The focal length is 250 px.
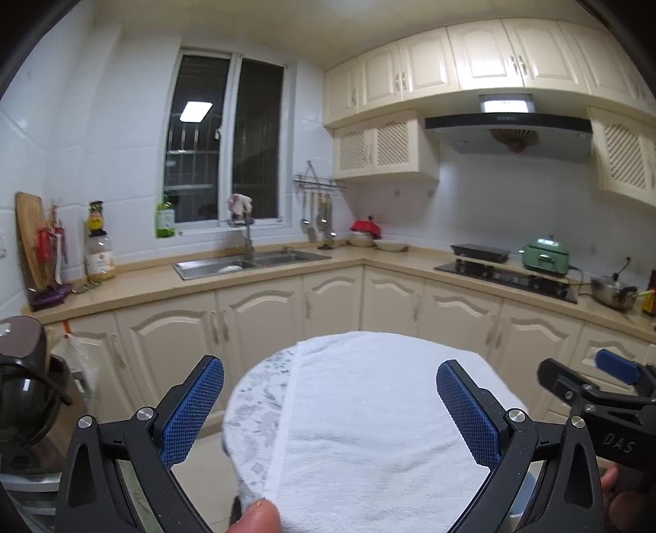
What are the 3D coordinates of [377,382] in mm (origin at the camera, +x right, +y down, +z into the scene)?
(76, 154, 399)

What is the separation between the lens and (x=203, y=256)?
132.1 cm

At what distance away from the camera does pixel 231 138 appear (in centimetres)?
138.7

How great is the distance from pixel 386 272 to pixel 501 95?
1172mm

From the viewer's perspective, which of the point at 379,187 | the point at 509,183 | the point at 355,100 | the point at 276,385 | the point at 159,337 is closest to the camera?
the point at 276,385

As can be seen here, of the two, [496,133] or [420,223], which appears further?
[420,223]

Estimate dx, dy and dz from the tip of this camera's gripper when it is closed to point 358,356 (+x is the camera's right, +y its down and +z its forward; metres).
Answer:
(0.054, 0.096, 0.353)

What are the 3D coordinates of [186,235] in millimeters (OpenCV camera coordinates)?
(-799, -285, 1287)

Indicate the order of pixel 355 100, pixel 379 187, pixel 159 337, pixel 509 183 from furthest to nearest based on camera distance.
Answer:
pixel 379 187
pixel 355 100
pixel 509 183
pixel 159 337

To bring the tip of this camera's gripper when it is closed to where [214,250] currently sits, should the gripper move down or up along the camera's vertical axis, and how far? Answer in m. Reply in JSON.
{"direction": "up", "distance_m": 0.245}

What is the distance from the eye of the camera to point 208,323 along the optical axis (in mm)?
964

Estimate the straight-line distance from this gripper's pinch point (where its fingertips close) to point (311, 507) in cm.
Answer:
19.1

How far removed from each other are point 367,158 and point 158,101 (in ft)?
4.677

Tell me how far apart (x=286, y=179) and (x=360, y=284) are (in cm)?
87.9

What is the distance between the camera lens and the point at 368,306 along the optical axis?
5.069 ft

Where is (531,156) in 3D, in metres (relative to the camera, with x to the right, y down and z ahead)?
(1.180, -0.765, 1.041)

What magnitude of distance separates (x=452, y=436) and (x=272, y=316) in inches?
38.72

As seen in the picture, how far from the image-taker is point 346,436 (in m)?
0.290

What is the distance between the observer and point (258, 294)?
109.3 centimetres

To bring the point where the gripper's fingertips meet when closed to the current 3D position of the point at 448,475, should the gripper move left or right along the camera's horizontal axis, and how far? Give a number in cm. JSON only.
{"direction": "right", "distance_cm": 13.2}

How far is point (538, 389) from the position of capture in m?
0.838

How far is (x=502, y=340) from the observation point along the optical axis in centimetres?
97.2

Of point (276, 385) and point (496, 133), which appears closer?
point (276, 385)

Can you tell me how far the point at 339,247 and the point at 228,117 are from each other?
117.7 centimetres

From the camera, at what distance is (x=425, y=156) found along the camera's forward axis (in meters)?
1.416

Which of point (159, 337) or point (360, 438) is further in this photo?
point (159, 337)

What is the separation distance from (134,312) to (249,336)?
1.682 feet
